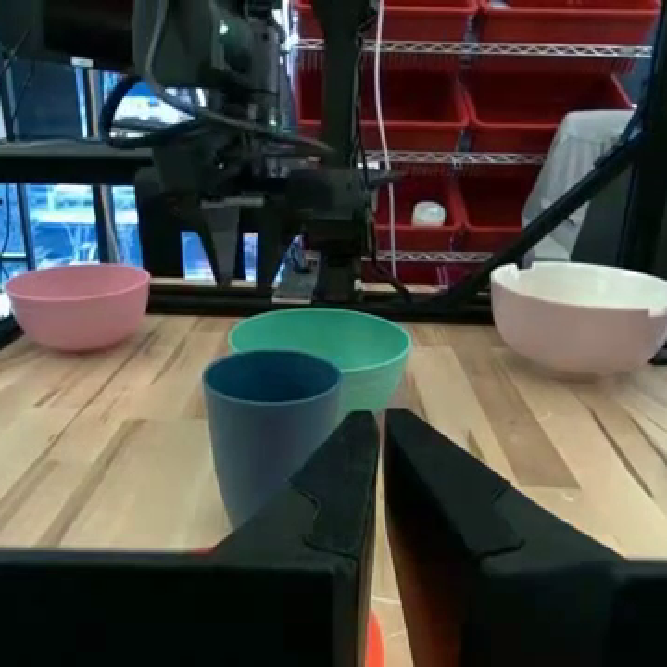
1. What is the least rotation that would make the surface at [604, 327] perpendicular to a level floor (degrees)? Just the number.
18
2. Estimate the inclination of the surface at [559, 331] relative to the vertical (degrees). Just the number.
16
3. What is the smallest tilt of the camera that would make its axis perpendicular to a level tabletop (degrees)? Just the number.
70
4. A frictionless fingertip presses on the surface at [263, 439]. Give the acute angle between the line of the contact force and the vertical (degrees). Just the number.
82
